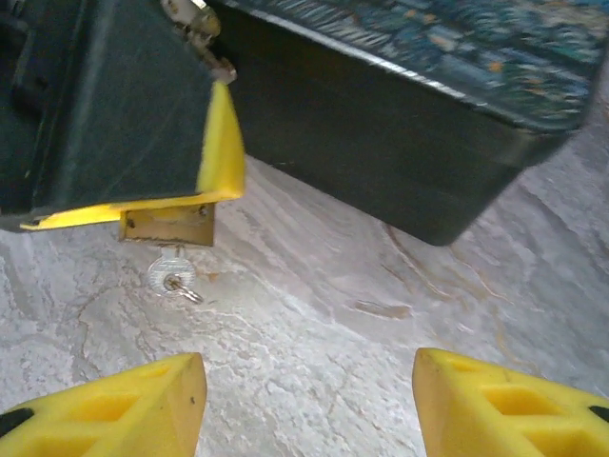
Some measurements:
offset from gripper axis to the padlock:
Left by 2 inches; up by 1 inch
